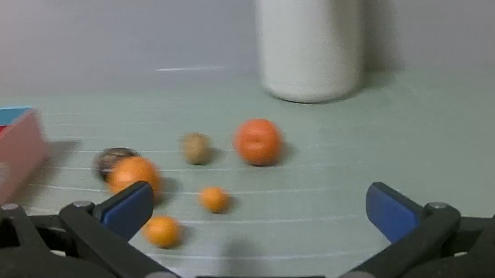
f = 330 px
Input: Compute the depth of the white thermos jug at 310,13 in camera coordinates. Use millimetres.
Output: ~339 millimetres
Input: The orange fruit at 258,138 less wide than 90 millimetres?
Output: yes
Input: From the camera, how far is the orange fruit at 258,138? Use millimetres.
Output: ~259 millimetres
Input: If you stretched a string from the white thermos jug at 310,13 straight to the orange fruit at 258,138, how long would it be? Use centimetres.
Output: ~15.7 centimetres
